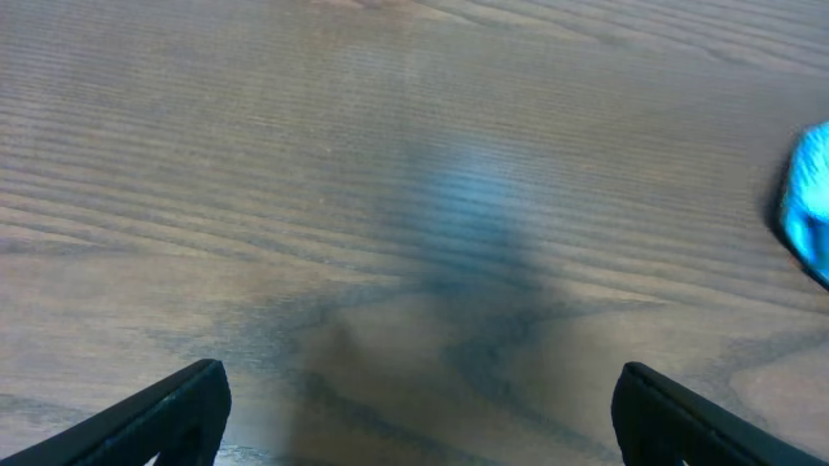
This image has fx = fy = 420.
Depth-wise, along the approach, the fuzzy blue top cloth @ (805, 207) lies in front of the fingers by 5.5 in.
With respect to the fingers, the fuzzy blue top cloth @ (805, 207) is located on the right.
